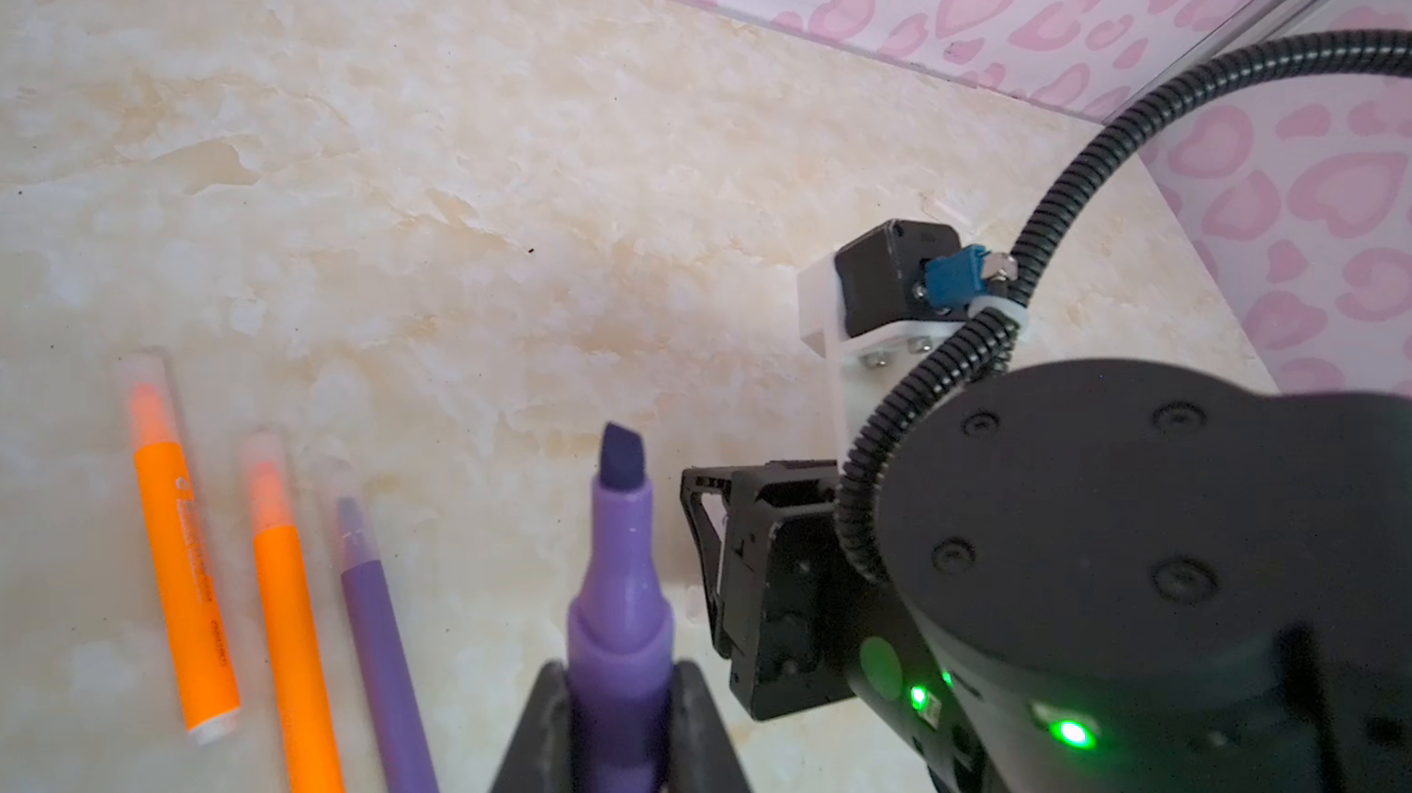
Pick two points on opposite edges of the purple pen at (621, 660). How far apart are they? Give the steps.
Actual span ≈ 1.3 cm
Opposite edges: (568, 659), (672, 661)
Apparent span = √((672 − 568)² + (661 − 659)²) = 104 px
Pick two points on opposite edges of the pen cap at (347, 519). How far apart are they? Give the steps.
Actual span ≈ 4.2 cm
Opposite edges: (331, 460), (360, 564)
Apparent span = √((360 − 331)² + (564 − 460)²) = 108 px
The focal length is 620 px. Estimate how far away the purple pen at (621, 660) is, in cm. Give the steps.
Distance from the camera = focal length × actual span / apparent span = 620 × 1.3 / 104 = 7.8 cm
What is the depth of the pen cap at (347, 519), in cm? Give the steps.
Distance from the camera = focal length × actual span / apparent span = 620 × 4.2 / 108 = 24.1 cm
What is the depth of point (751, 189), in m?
0.426
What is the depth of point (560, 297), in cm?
33.3
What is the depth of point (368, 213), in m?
0.315
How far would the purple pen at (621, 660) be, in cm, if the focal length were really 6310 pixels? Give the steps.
Distance from the camera = focal length × actual span / apparent span = 6310 × 1.3 / 104 = 78.9 cm
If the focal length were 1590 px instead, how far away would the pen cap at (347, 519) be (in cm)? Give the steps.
Distance from the camera = focal length × actual span / apparent span = 1590 × 4.2 / 108 = 61.8 cm
